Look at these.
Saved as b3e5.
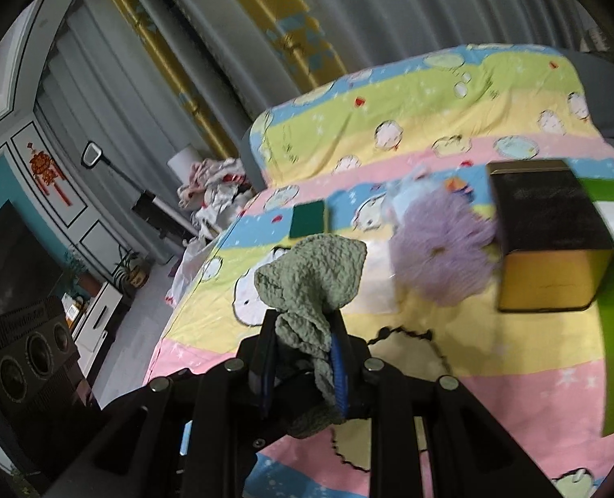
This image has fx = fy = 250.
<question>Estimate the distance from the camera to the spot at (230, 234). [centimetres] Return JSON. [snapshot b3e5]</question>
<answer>{"value_cm": 59.9}</answer>
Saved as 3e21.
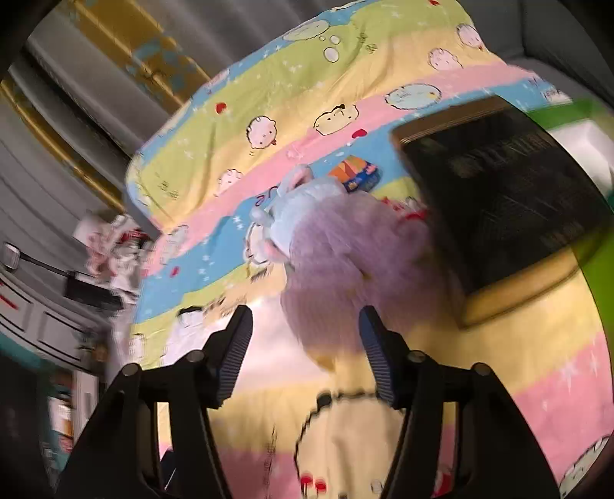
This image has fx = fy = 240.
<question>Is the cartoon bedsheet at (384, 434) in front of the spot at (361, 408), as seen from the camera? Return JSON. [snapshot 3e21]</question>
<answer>{"value": true}</answer>
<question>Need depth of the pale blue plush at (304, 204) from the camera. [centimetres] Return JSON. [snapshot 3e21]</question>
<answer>{"value_cm": 18.0}</answer>
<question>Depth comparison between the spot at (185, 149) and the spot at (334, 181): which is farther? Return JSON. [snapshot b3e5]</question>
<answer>{"value": "spot at (185, 149)"}</answer>
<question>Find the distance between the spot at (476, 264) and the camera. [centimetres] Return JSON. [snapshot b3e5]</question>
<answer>{"value_cm": 19.9}</answer>
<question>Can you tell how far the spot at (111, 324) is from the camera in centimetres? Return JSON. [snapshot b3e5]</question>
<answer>{"value_cm": 155.0}</answer>
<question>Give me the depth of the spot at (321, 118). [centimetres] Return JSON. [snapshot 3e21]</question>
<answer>{"value_cm": 39.7}</answer>
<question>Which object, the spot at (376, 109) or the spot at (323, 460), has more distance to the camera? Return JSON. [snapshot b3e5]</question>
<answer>{"value": "spot at (376, 109)"}</answer>
